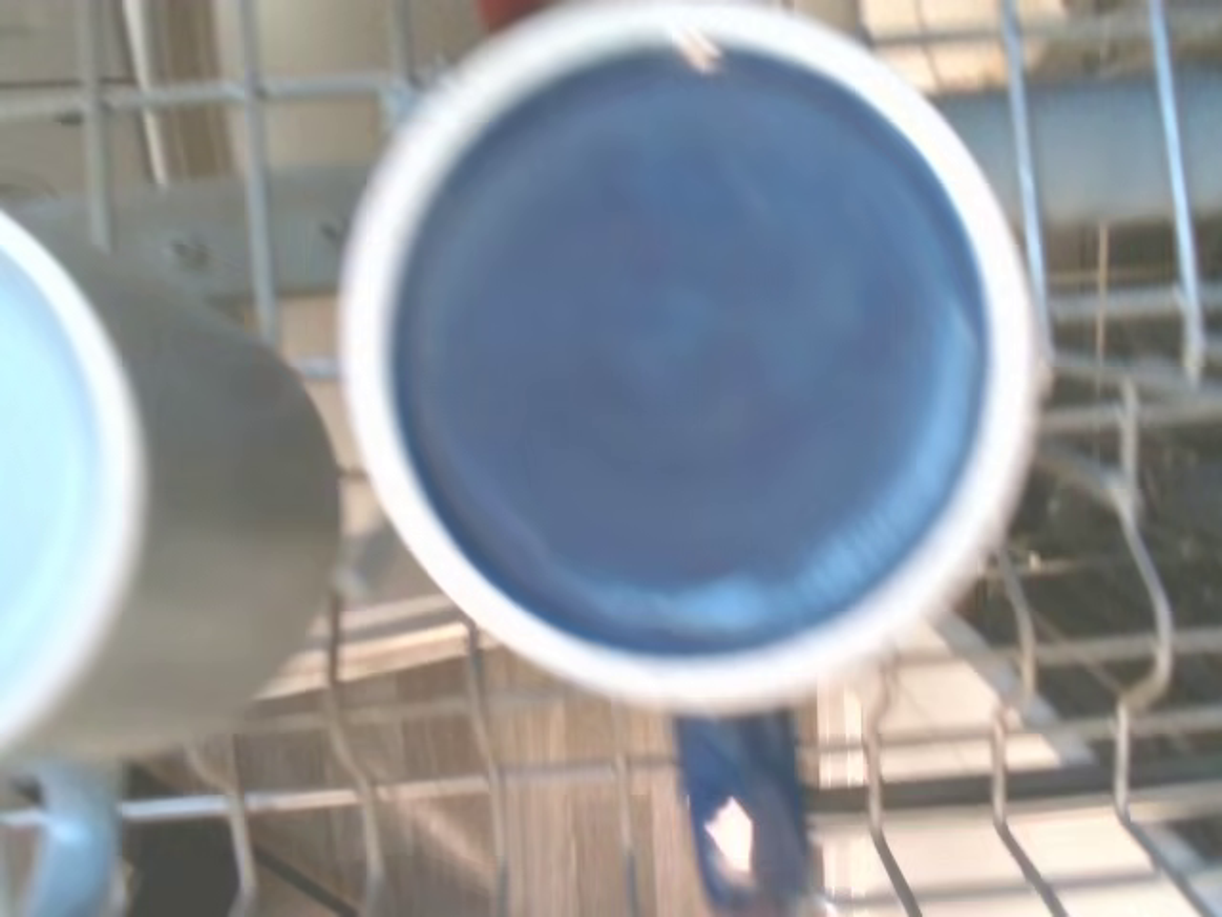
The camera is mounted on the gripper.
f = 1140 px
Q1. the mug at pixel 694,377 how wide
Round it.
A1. 8 centimeters

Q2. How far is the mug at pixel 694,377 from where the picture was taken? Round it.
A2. 15 centimeters

